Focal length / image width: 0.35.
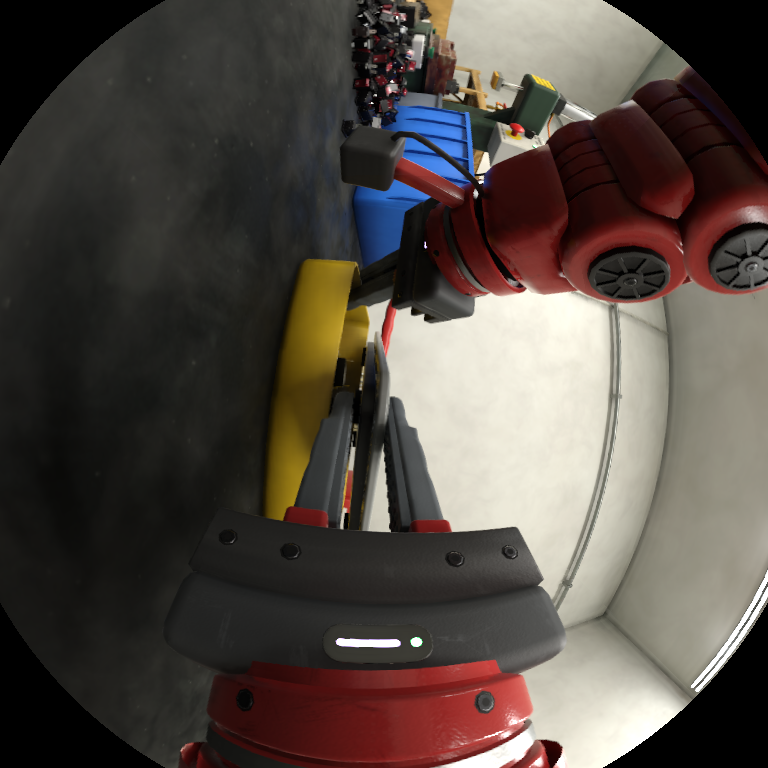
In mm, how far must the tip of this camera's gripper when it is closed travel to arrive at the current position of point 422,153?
381

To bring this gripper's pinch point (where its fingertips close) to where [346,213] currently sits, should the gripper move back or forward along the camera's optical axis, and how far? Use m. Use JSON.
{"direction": "forward", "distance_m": 0.115}

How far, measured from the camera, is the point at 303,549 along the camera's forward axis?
4.9cm

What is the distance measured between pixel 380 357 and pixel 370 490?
85 mm

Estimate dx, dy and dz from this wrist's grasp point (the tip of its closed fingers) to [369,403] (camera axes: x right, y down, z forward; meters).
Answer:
(0.002, -0.003, -0.020)

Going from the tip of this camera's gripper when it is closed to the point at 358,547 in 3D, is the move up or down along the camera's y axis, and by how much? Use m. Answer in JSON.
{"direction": "down", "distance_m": 0.023}

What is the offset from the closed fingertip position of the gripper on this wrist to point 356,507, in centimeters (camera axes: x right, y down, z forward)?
(-0.9, 6.9, -0.2)

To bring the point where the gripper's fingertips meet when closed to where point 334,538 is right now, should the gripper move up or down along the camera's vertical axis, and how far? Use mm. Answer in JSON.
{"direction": "down", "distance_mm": 21}

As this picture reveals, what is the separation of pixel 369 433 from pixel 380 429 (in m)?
0.016

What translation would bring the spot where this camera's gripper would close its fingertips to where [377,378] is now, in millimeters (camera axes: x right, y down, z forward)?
(6, -17, -13)

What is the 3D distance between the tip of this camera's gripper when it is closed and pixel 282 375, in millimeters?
64

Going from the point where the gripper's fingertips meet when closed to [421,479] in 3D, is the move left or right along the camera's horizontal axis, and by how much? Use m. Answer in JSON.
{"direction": "right", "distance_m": 0.024}

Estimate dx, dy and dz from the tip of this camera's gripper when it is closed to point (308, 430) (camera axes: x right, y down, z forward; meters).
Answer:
(-0.041, 0.017, 0.005)

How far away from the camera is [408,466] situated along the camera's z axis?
10.0cm

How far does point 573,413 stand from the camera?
105.0cm

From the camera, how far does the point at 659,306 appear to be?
1.076m

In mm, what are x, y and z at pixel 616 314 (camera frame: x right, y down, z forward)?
(1263, -378, 1023)

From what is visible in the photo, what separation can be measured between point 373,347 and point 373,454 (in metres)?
0.158

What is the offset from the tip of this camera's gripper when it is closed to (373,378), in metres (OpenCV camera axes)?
(0.003, -0.018, 0.002)

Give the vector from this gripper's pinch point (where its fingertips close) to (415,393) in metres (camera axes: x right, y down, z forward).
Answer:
(0.137, 0.024, 0.898)
